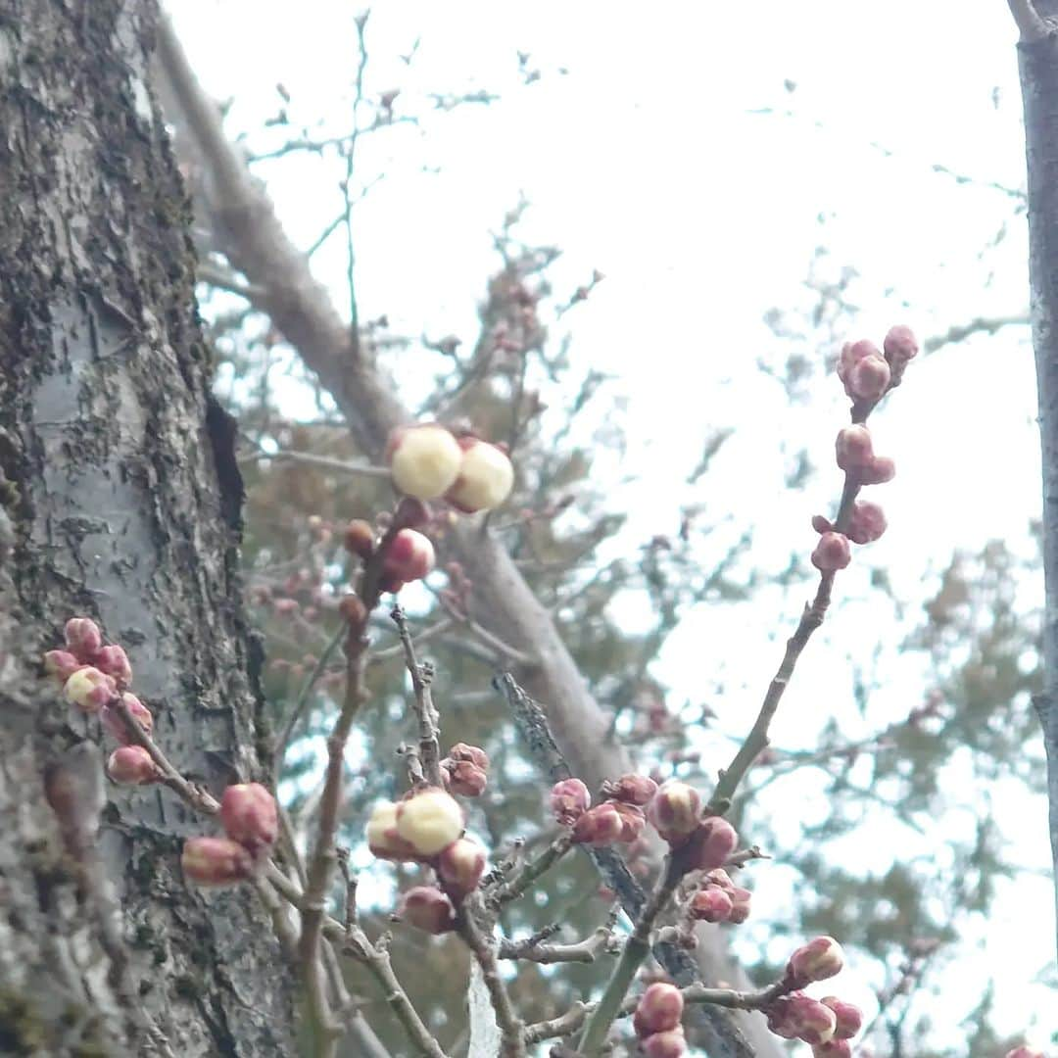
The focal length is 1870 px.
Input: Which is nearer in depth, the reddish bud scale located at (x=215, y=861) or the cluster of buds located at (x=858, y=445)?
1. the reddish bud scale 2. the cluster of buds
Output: 1.
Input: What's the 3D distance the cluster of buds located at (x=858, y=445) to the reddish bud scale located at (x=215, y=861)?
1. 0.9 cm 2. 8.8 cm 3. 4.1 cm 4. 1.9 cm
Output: 2.
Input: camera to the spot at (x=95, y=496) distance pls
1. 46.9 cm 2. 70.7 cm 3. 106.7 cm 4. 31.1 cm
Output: 4.
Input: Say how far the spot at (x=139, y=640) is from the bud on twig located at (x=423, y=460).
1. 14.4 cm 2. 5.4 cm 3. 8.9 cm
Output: 1.
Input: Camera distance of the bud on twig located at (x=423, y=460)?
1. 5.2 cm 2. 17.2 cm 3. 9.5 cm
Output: 2.
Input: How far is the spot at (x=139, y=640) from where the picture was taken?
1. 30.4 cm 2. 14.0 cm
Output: 1.
